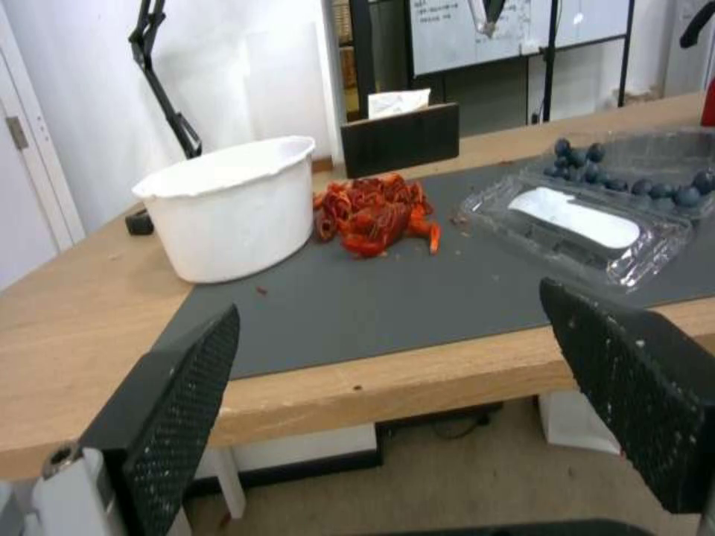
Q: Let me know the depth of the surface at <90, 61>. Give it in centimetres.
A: Around 75.5 centimetres
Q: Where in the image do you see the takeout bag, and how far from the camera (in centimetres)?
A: I can't tell, because I don't see any takeout bag.
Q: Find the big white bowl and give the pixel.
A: <231, 204>
